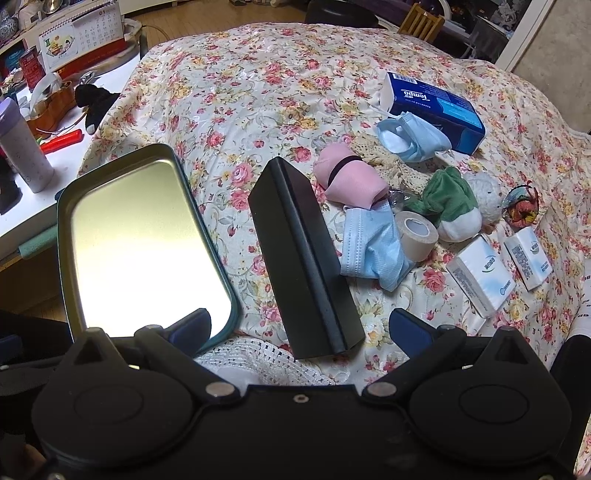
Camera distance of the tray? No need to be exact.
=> 312 millimetres from the camera.
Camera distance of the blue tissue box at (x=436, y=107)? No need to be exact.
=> 316 millimetres from the camera.
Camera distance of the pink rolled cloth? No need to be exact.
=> 252 millimetres from the camera.
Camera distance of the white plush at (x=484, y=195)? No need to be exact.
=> 263 millimetres from the camera.
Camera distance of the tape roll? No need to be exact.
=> 247 millimetres from the camera.
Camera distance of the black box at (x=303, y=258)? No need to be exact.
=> 200 millimetres from the camera.
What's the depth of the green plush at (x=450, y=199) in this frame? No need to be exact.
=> About 235 millimetres from the camera.
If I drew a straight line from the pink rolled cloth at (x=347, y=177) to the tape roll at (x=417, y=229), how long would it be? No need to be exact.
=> Close to 83 millimetres.
